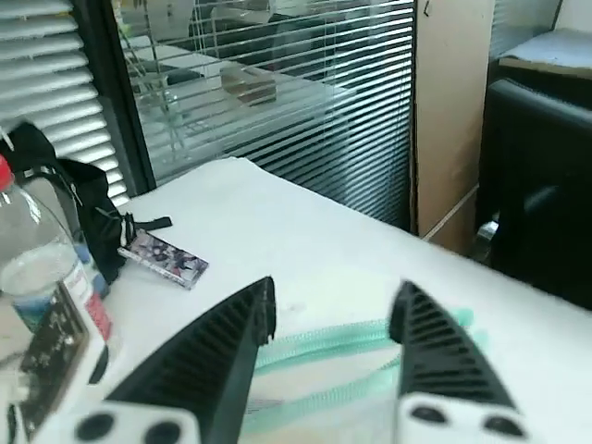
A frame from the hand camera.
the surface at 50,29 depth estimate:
54 centimetres
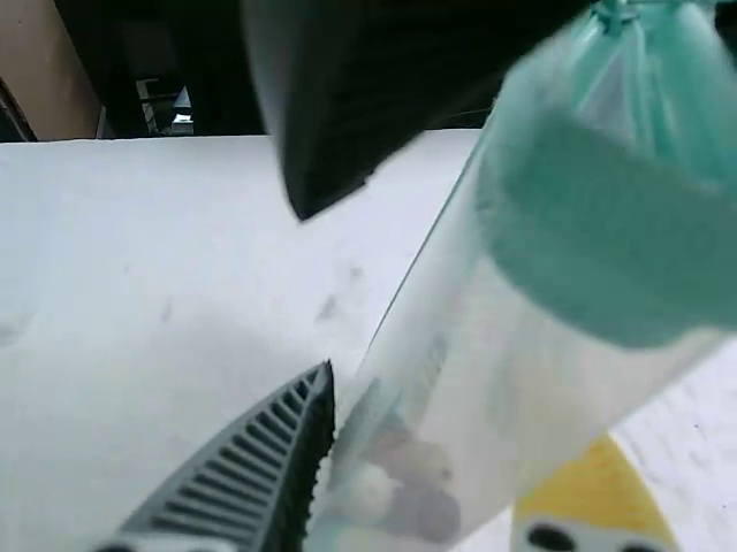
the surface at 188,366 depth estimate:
27 centimetres
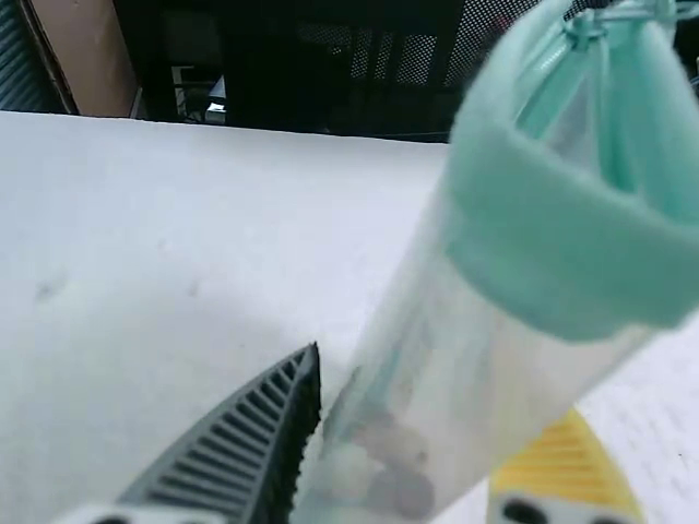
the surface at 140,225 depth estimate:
34 centimetres
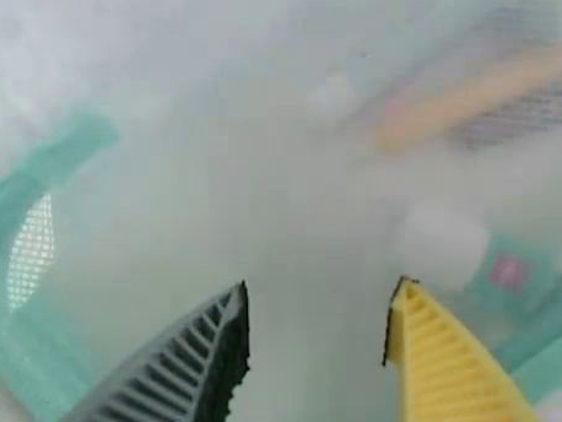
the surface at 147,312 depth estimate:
16 centimetres
